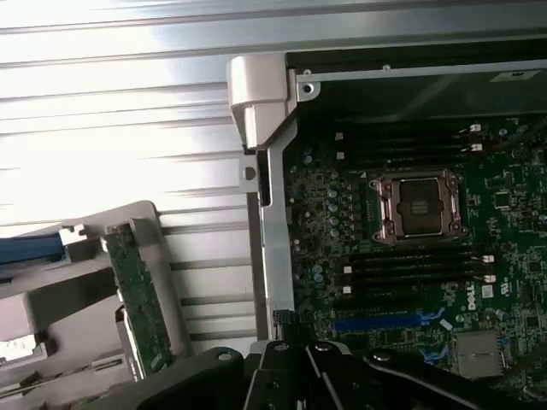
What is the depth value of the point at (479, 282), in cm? 35.6 centimetres
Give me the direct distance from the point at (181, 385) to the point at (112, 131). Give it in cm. 35.7 centimetres
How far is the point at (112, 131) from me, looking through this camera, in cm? 37.6 centimetres
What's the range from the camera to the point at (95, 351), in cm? 35.9 centimetres
